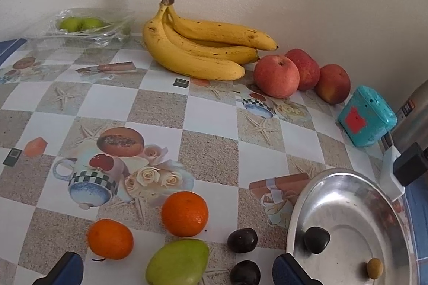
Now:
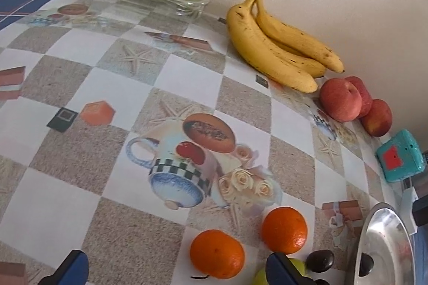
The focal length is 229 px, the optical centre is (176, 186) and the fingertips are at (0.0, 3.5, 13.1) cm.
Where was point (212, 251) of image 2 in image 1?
[94, 235]
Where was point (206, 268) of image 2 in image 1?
[98, 251]
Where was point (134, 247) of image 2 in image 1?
[56, 241]
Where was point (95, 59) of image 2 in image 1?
[34, 105]
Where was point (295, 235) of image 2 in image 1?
[189, 216]
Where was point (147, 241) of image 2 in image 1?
[66, 235]
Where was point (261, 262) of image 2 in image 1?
[164, 246]
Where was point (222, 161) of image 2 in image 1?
[129, 164]
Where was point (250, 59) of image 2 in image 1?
[168, 66]
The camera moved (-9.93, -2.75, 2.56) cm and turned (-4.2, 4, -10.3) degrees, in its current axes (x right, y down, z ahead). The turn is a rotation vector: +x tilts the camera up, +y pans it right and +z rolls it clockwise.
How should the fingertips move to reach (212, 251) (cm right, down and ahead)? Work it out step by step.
In image 1: (94, 235)
Lens distortion: small
Corrected for the turn = (94, 235) rotated by (4.2, -4, 10.3) degrees = (70, 202)
Disparity in x = 70 - 212 = -142 px
Pixels from centre = 70 - 176 = -106 px
Depth = (focal length · move right - pixels from centre · move ahead) / disparity = (229 · (-9.93) - (-106) · 2.56) / (-142) = (-2273.97 - (-271.36)) / (-142) = -2002.61 / (-142) = 14.1 cm
Right of the camera = (x - centre x) · depth / focal length = (212 - 176) · 14.1 / 229 = 2.2 cm
Down from the camera = (y - centre y) · depth / focal length = (251 - 186) · 14.1 / 229 = 4.0 cm
Offset = (right, down, depth) - fingertips = (2.2, 4.0, 14.1) - (0.0, 3.5, 13.1) = (2.2, 0.5, 1.0) cm
If I closed now, would that point be between the fingertips? maybe
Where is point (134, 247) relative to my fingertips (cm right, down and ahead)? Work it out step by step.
In image 1: (56, 241)
Lens distortion: too large to triangulate
Depth by eye ≈ 15.4 cm
Right of the camera ≈ -2.9 cm
Down from the camera ≈ 4.3 cm
Offset = (right, down, depth) - fingertips = (-2.9, 4.3, 15.4) - (0.0, 3.5, 13.1) = (-2.9, 0.8, 2.3) cm
If I closed now, would that point be between the fingertips? no
